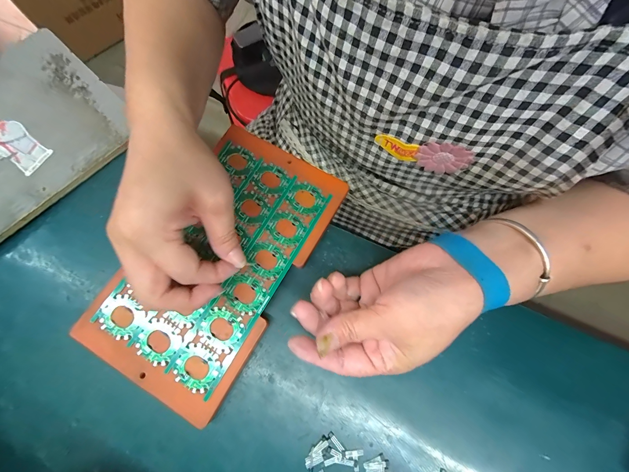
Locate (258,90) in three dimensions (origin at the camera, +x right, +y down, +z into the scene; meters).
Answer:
(-0.132, -0.342, 0.645)

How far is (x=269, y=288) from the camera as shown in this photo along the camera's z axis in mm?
238

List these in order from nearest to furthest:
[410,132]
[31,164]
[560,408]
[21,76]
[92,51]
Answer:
[410,132] < [560,408] < [31,164] < [21,76] < [92,51]

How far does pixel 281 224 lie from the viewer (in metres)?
0.256

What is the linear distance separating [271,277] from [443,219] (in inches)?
7.61

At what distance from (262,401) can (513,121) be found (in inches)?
10.63

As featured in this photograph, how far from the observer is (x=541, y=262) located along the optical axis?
0.616 ft

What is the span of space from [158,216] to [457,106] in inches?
7.58

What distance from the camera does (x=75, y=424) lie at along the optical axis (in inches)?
8.73

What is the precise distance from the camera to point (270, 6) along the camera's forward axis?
0.671 ft

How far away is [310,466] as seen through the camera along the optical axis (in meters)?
0.215

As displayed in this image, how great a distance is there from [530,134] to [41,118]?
17.53 inches

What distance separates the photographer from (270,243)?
0.818 ft

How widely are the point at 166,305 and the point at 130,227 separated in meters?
0.059

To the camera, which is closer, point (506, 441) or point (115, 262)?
point (506, 441)

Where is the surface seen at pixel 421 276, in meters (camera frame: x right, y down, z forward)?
(0.073, 0.028, 0.188)

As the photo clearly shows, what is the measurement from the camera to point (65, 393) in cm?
23.1

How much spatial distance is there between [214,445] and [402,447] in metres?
0.149

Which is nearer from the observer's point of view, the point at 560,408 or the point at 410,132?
the point at 410,132

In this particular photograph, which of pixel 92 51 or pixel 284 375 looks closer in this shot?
pixel 284 375

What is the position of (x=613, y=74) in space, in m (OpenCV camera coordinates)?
(0.141, -0.076, 0.129)

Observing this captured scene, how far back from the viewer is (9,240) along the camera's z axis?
0.864ft

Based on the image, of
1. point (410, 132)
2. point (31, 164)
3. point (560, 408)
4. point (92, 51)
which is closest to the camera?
point (410, 132)
